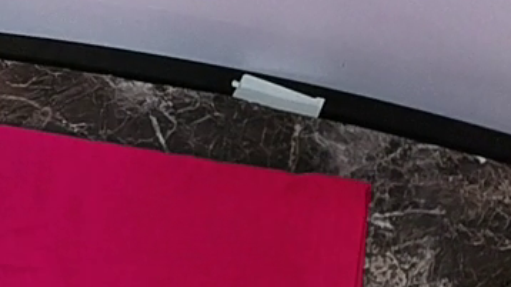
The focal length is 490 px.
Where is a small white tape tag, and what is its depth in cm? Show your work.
Position in the image: (279, 94)
Edges: (232, 83), (320, 110)
Span in the image = √((320 - 232)² + (110 - 83)²) = 92 px
Real span ≈ 6.5 cm
Depth = focal length · real span / span in the image = 490 · 6.5 / 92 = 34.6 cm
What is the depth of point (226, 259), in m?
0.275
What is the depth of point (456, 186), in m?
0.313
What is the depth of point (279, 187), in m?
0.295
